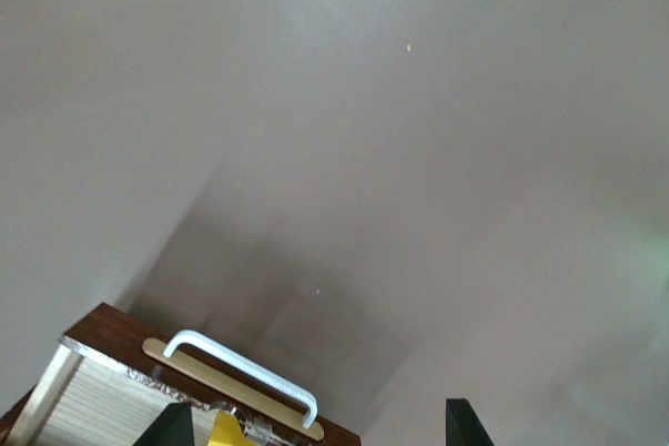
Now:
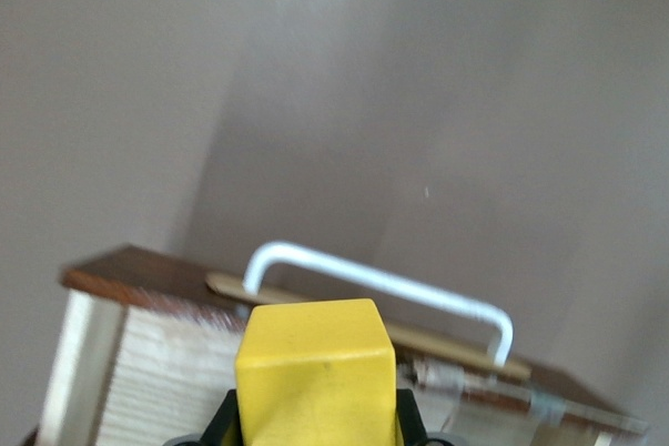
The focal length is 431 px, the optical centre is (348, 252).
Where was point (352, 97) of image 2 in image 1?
[280, 219]
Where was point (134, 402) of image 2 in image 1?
[82, 394]
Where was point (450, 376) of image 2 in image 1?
[263, 431]
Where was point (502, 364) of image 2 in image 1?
[307, 427]
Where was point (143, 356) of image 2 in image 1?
[95, 369]
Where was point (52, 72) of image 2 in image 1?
[79, 155]
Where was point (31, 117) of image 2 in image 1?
[57, 179]
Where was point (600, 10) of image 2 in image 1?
[461, 204]
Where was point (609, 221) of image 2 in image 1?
[440, 337]
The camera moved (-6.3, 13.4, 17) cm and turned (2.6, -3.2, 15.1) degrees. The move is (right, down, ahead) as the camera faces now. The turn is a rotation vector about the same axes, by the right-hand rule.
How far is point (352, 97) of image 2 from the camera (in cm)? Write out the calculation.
Match in image 1: (280, 219)
Lens distortion: small
Corrected for the turn = (280, 219) rotated by (-2.6, 3.2, -15.1) degrees = (301, 254)
Parallax in y = 254 - 97 = 157 px
Pixels from centre = 254 - 252 = 2 px
Depth = (focal length * move down - pixels from centre * move ahead) / parallax = (431 * 13.4 - 2 * 17) / 157 = (5775.4 - 34) / 157 = 5741.4 / 157 = 36.6 cm
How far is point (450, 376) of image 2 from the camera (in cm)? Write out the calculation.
Match in image 1: (263, 431)
Lens distortion: small
Corrected for the turn = (263, 431) rotated by (-2.6, 3.2, -15.1) degrees = (339, 466)
Parallax in x = 339 - 450 = -111 px
Pixels from centre = 339 - 348 = -9 px
Depth = (focal length * move right - pixels from centre * move ahead) / parallax = (431 * (-6.3) - (-9) * 17) / (-111) = (-2715.3 - (-153)) / (-111) = -2562.3 / (-111) = 23.1 cm
